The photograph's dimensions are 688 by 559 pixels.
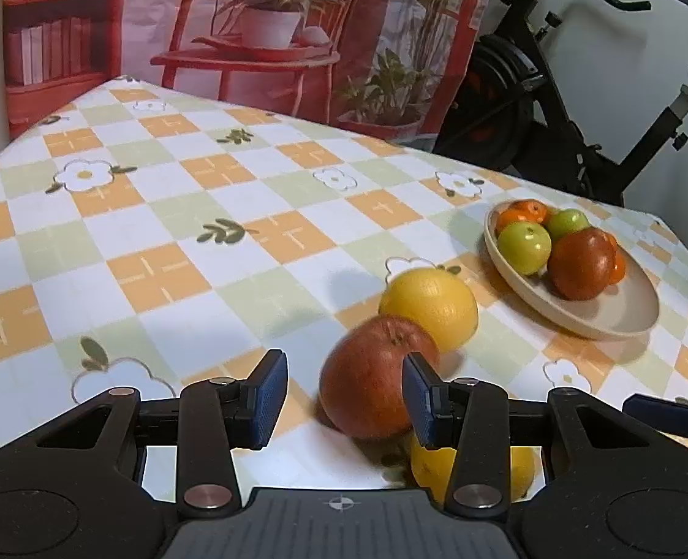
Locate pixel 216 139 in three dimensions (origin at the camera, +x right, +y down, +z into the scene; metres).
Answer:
(-0.132, -0.144, 0.447)

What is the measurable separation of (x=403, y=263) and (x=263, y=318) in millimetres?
129

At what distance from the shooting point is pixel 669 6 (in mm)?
987

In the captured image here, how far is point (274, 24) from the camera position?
82.2 cm

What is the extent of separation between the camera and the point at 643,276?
15.65 inches

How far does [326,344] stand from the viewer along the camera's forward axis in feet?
0.913

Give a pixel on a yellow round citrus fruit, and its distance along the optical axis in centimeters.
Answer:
(430,300), 25.7 centimeters

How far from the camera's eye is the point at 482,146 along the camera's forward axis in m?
1.425

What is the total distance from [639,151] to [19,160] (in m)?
1.341

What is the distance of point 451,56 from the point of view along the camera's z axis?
1.202 m

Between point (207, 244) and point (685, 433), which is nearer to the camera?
point (685, 433)

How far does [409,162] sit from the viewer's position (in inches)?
20.36

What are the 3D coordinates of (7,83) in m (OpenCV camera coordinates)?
(-0.560, -0.314, 0.554)

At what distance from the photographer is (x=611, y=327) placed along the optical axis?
0.354m

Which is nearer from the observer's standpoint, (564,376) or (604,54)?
(564,376)

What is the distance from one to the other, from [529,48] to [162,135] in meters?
1.208

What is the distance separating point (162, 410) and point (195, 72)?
857 mm

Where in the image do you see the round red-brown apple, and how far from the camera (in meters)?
[374,379], 0.202 meters

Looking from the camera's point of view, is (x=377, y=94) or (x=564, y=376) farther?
(x=377, y=94)
